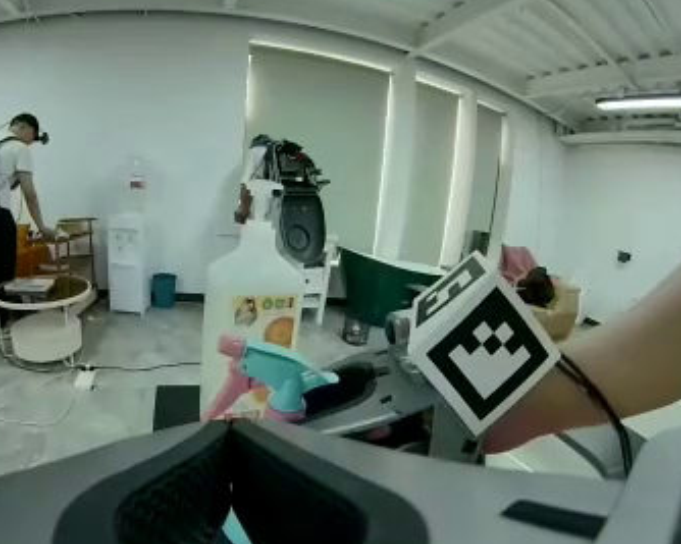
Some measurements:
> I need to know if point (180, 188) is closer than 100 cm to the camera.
No.
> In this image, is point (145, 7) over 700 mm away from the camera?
Yes.
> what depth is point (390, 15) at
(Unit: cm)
257.4 cm.
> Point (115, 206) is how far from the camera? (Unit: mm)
1933 mm.
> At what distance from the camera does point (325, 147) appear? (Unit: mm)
3048 mm.
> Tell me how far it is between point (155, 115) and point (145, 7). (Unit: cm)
97.3 cm.
